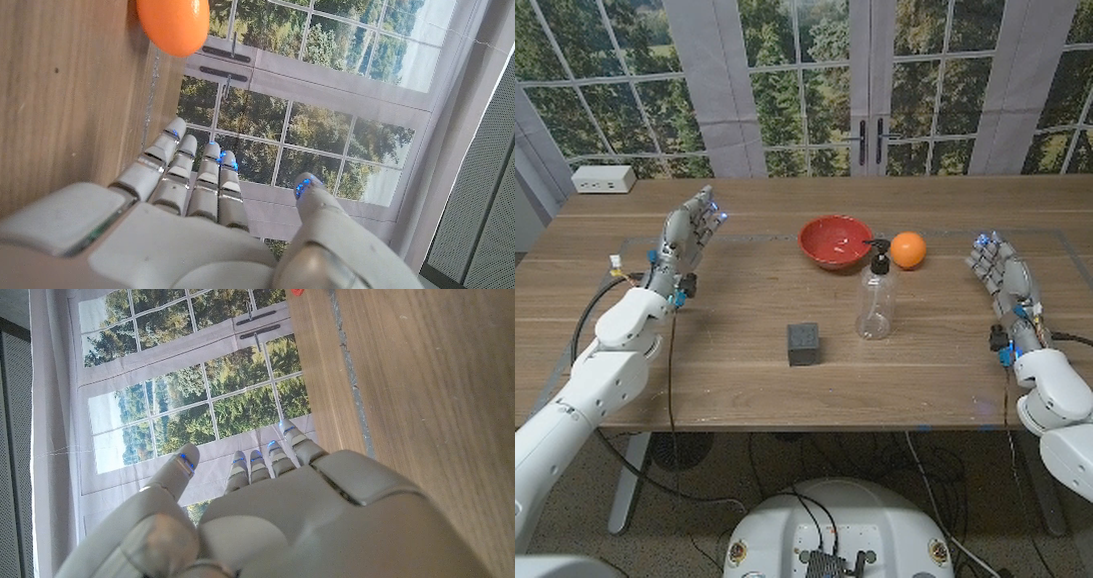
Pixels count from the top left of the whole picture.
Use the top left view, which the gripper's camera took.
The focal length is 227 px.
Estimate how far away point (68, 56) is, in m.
0.148
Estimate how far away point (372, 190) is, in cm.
72.4
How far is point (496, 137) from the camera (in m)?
1.162
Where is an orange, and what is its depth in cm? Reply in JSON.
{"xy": [172, 12], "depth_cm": 21.4}
